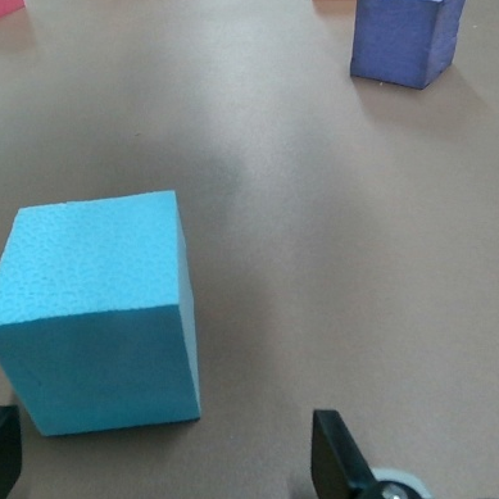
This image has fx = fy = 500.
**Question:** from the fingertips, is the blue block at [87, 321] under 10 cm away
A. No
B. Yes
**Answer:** B

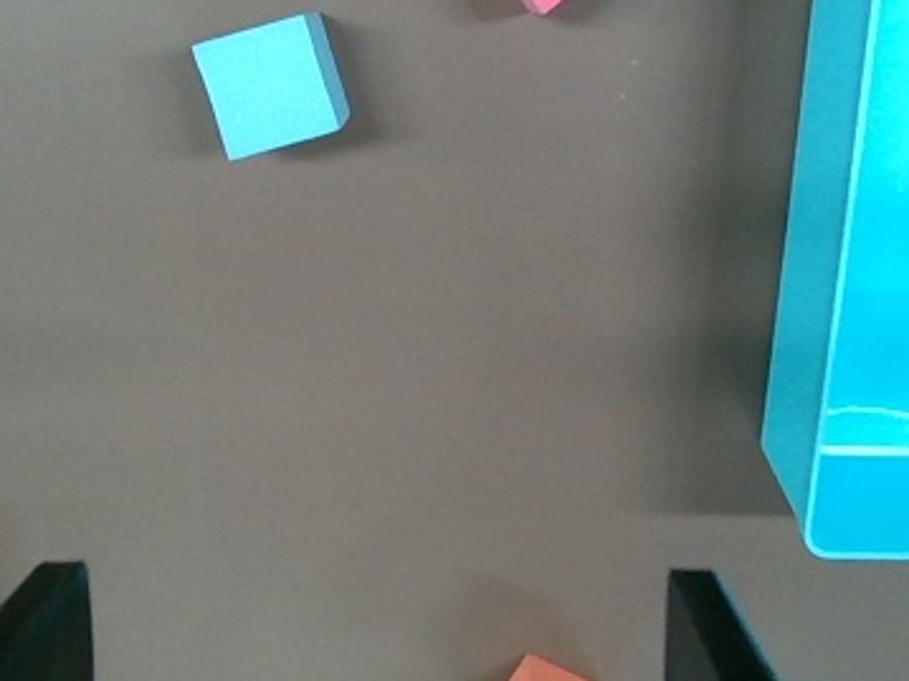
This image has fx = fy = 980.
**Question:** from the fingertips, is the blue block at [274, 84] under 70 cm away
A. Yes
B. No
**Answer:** A

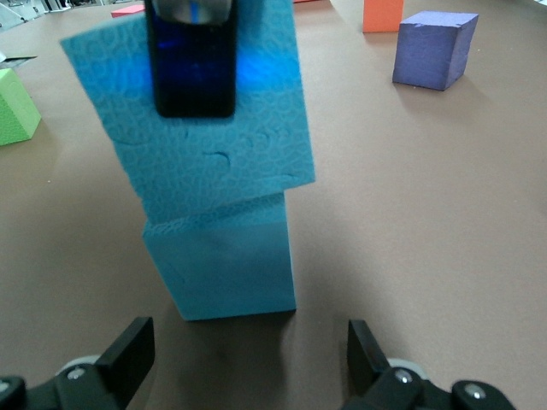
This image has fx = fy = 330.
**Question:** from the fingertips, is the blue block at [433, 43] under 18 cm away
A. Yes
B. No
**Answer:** B

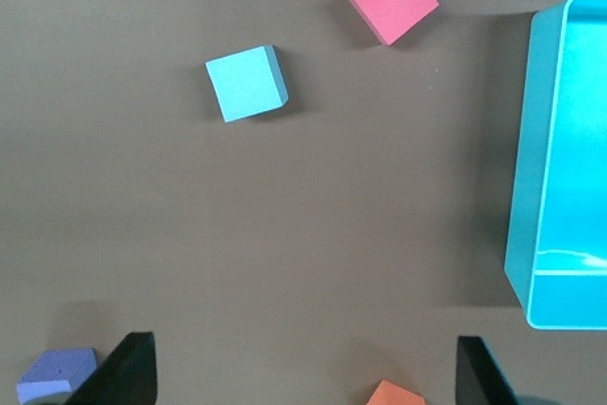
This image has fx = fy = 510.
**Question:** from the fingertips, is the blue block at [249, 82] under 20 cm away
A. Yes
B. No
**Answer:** B

